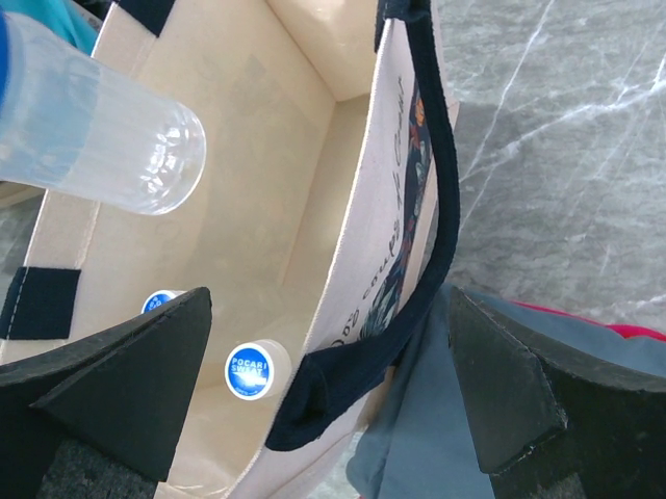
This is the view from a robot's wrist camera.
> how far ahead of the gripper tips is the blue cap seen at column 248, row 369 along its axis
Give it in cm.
0.6 cm
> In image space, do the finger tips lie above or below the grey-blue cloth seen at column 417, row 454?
above
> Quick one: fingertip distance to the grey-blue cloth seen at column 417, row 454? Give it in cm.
24.5 cm
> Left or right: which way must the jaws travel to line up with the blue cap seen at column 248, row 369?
left
